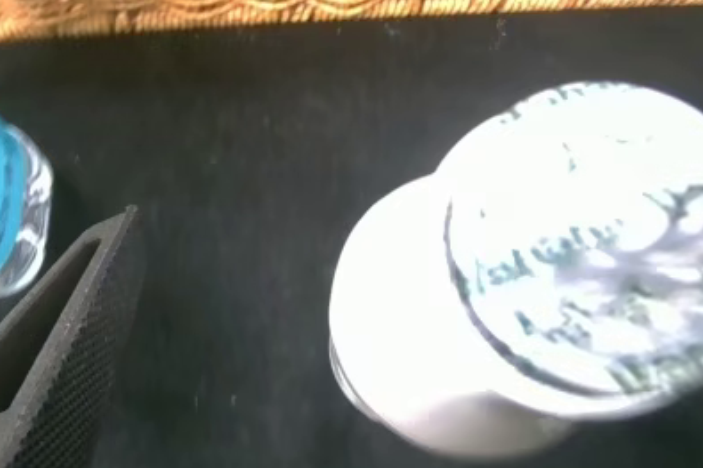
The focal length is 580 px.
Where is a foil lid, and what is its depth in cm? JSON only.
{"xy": [613, 232], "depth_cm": 5.5}
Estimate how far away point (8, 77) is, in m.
0.214
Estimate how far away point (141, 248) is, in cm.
12.3
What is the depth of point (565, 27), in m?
0.207
